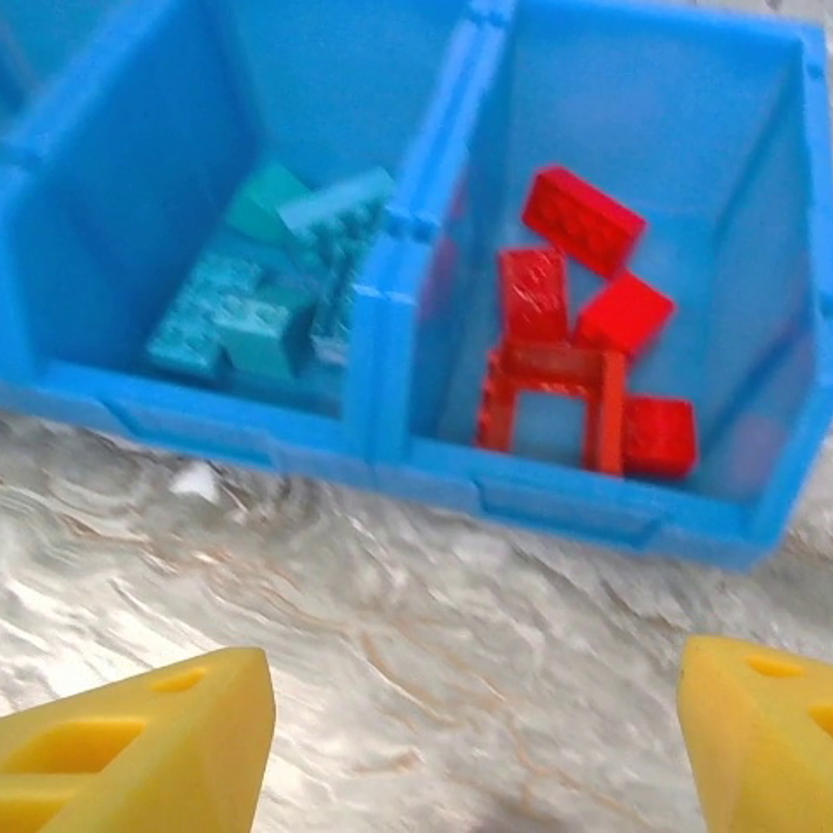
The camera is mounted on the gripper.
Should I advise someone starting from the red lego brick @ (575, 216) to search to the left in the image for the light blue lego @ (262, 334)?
yes
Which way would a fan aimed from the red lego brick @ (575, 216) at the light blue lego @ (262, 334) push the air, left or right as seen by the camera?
left
